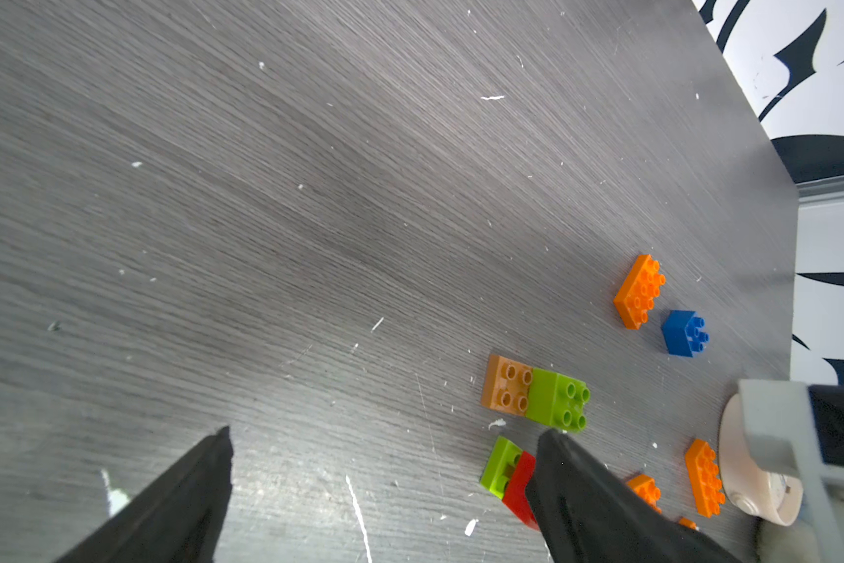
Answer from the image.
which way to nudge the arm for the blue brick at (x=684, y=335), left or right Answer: Right
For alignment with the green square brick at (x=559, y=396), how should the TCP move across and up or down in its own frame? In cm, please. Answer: 11.8 centimeters to the right and 7.8 centimeters down
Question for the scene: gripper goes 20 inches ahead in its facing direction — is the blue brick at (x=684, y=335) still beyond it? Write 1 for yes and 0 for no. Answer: 0
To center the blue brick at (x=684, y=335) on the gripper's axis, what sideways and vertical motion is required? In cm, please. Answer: 30.0 centimeters to the right and 11.2 centimeters down
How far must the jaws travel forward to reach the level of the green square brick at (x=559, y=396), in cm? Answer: 9.3 centimeters
